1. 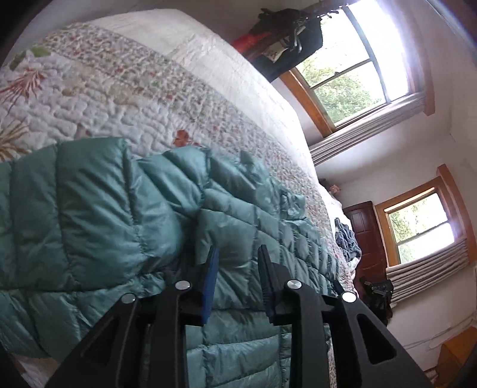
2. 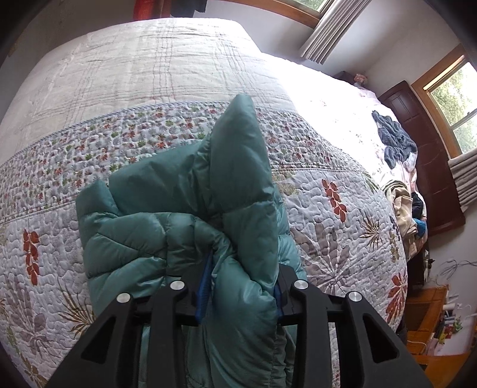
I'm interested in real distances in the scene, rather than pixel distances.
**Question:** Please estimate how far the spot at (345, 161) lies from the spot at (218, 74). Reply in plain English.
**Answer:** The vector from the spot at (345, 161) to the spot at (218, 74) has a length of 41.1 cm.

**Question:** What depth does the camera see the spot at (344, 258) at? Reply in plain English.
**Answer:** The distance between the lens and the spot at (344, 258) is 32.7 cm.

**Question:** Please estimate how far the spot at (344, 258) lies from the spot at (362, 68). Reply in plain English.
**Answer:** A straight line from the spot at (344, 258) to the spot at (362, 68) would be 268.5 cm long.

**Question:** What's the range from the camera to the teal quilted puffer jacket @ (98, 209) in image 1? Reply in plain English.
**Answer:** The range from the camera to the teal quilted puffer jacket @ (98, 209) in image 1 is 9.4 cm.

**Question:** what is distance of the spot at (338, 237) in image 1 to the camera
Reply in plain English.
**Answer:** The camera is separated from the spot at (338, 237) in image 1 by 183.6 cm.

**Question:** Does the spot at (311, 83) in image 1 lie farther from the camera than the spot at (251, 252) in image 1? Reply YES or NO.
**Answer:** YES

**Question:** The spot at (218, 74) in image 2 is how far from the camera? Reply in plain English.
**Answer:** From where the picture was taken, the spot at (218, 74) in image 2 is about 38.8 cm away.

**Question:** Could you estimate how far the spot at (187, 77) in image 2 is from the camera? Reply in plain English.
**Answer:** From the lens, the spot at (187, 77) in image 2 is about 35.6 cm away.

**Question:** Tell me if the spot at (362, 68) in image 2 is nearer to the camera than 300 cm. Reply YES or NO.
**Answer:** YES

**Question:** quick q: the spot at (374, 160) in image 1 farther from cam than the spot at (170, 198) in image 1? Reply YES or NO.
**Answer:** YES

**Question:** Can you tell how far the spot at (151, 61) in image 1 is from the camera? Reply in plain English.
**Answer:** The distance between the lens and the spot at (151, 61) in image 1 is 24.2 cm.

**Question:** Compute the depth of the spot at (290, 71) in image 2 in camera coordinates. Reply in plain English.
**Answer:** From the look of it, the spot at (290, 71) in image 2 is 100.8 cm from the camera.

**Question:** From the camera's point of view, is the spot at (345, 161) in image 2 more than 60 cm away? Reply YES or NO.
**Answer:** NO

